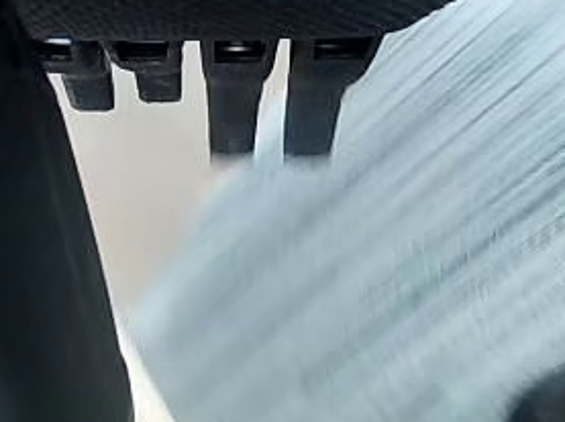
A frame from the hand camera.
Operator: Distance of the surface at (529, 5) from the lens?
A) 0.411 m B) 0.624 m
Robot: B
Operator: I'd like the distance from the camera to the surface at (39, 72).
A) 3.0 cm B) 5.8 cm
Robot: B
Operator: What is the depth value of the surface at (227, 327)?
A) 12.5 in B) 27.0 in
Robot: B
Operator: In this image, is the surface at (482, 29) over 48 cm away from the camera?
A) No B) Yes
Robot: B
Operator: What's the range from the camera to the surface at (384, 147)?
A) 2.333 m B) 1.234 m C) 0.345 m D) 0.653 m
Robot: D
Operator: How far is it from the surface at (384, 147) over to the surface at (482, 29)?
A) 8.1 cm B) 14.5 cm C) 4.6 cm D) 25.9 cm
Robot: B
